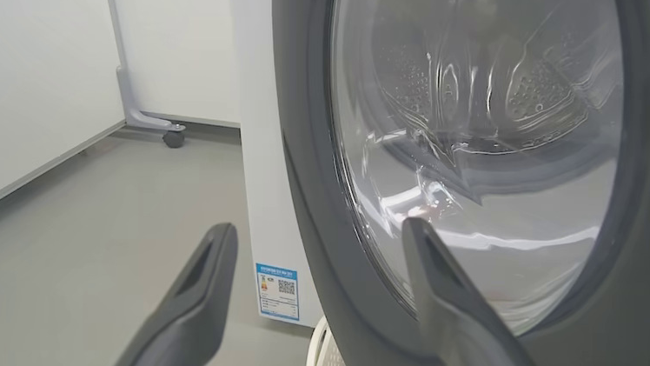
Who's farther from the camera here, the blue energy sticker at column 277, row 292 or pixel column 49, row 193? Pixel column 49, row 193 is the more distant one.
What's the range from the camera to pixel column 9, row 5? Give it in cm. I'd say 87.5 centimetres.
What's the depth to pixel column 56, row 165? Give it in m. Roughly 1.070 metres.
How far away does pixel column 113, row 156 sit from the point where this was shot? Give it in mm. About 1243 millimetres from the camera.
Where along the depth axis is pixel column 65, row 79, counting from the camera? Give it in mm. Estimated at 1052 millimetres.
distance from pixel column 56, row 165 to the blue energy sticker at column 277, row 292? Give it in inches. Roughly 30.4 inches.
